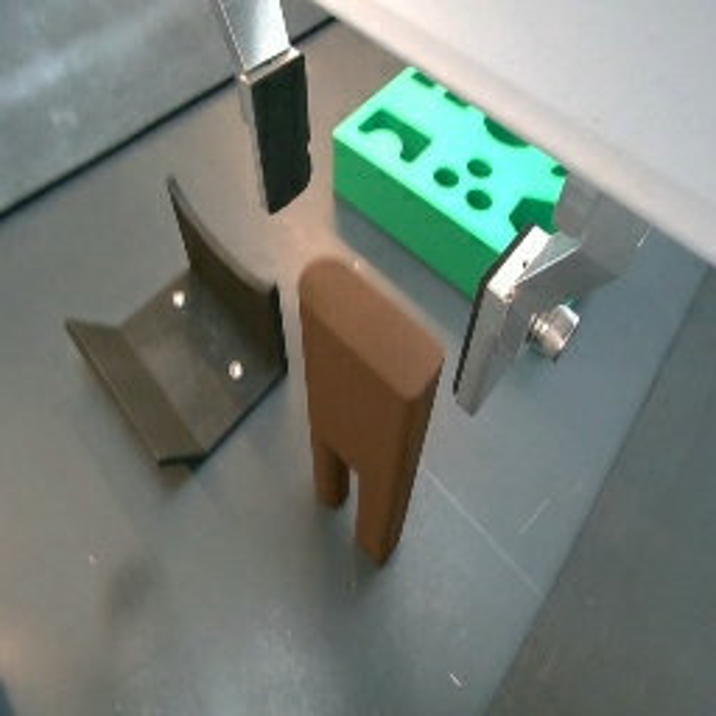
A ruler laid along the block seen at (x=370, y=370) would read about 13.7 centimetres.
